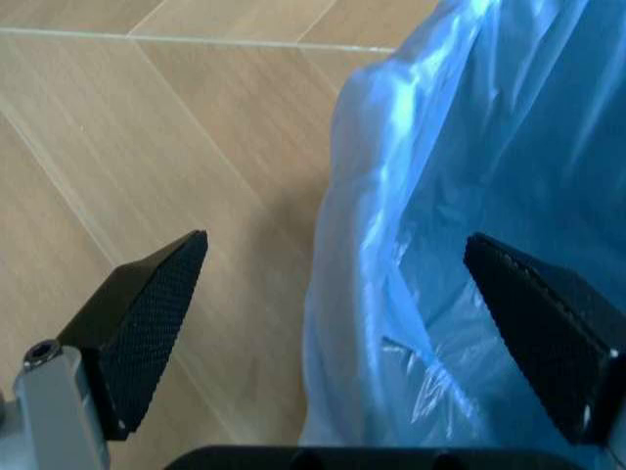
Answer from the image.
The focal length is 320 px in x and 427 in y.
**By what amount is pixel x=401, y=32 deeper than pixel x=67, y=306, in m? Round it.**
Around 0.10m.

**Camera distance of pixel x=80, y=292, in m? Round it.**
Around 0.30m.

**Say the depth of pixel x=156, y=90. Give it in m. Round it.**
Around 0.35m.

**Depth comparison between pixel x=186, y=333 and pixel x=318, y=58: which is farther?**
Pixel x=318, y=58.

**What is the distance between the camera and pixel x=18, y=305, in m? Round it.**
Around 0.29m.

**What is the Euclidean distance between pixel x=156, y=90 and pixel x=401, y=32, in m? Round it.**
Around 0.30m.

